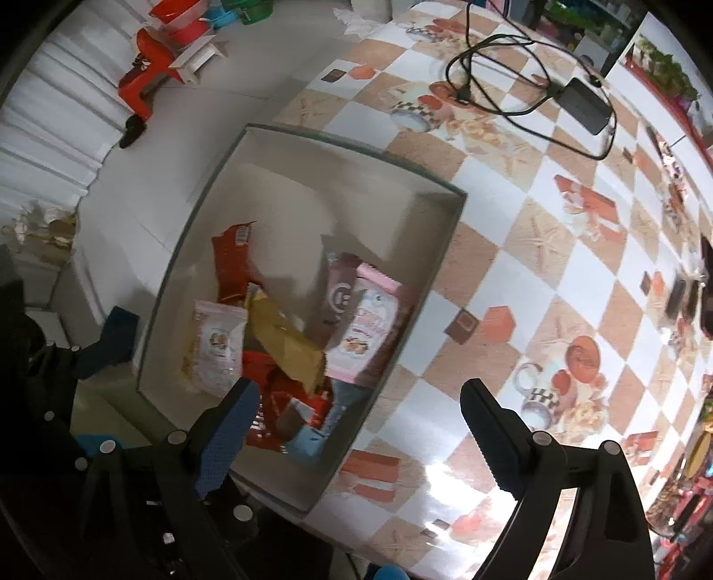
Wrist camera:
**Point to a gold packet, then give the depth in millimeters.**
<285, 343>, 178 mm

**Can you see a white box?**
Yes.

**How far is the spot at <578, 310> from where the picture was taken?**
Approx. 192 mm.

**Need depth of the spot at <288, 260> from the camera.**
Approx. 221 mm.

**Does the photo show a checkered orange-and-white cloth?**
Yes.

